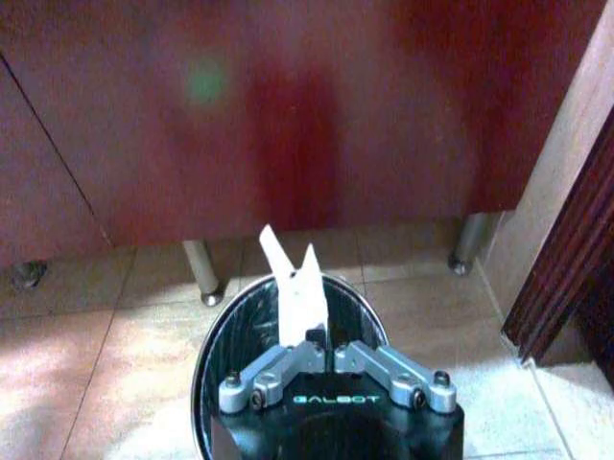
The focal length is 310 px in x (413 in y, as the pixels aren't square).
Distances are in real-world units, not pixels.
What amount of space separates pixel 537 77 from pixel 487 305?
15.85 inches

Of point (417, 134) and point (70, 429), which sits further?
point (70, 429)

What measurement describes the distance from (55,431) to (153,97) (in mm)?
552

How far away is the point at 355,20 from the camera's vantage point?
1.290ft

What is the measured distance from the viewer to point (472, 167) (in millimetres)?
531

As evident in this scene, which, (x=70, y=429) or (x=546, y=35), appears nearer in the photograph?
(x=546, y=35)

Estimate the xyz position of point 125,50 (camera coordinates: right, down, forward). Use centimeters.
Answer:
(-23.5, -17.9, 39.4)

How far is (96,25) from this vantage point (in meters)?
0.38

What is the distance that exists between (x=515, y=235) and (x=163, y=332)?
0.78m

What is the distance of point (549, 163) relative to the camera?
1.684 ft

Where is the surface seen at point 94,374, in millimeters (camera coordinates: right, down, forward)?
(-469, 226, 674)

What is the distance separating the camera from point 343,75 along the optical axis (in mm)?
431

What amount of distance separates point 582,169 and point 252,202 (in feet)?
1.63

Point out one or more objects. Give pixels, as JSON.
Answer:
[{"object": "trash bin", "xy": [216, 354]}]

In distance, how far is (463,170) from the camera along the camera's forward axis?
533mm

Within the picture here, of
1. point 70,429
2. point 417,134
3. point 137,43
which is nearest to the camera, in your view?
point 137,43

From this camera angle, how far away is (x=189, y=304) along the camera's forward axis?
0.76m

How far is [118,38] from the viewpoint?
387 millimetres
